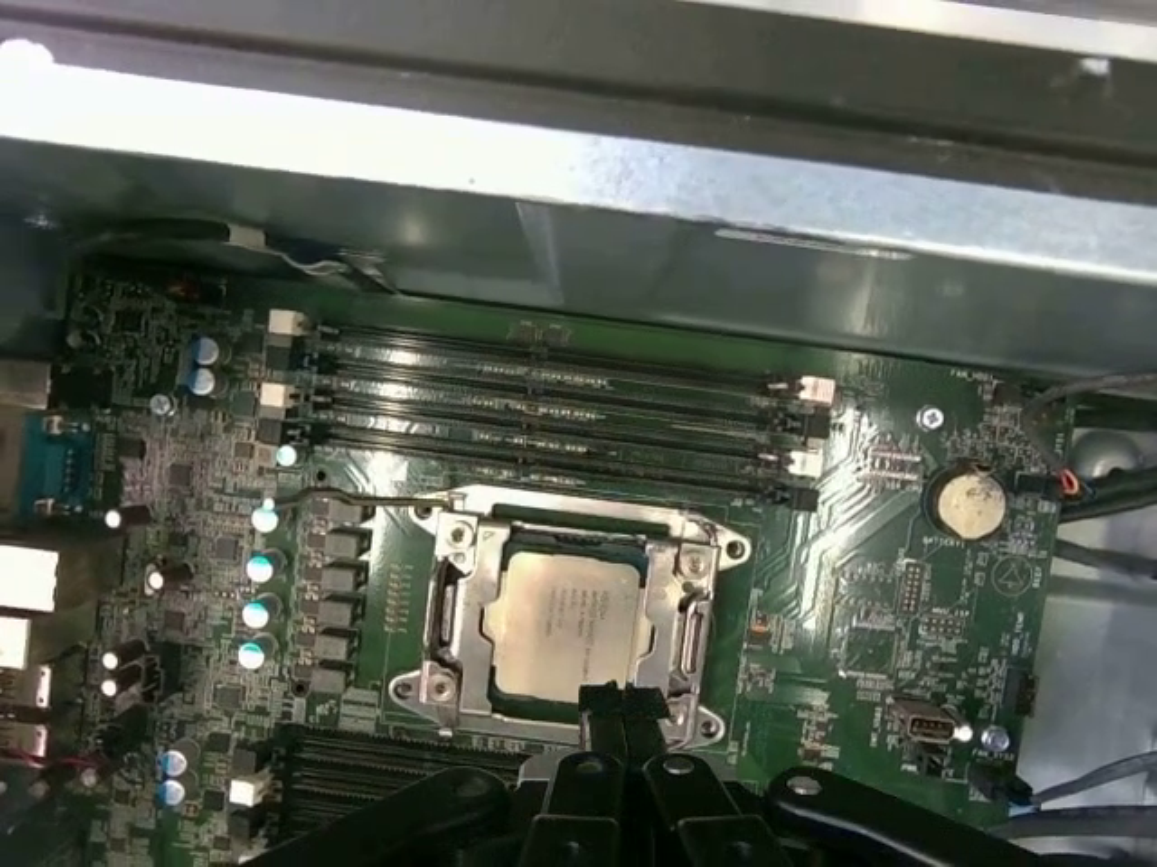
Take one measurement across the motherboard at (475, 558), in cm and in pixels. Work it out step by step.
Physical span ~ 28.8 cm
Edge pixels: (116, 566), (1050, 546)
Apparent span = sqrt((1050 - 116)**2 + (566 - 546)**2) = 934 px
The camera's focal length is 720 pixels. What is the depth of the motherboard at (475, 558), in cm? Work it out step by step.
Depth = focal length * physical span / apparent span = 720 * 28.8 / 934 = 22.2 cm
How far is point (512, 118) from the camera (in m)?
0.064
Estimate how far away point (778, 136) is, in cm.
6.5
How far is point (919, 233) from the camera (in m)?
0.065
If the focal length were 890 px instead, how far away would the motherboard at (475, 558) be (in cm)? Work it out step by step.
Depth = focal length * physical span / apparent span = 890 * 28.8 / 934 = 27.4 cm
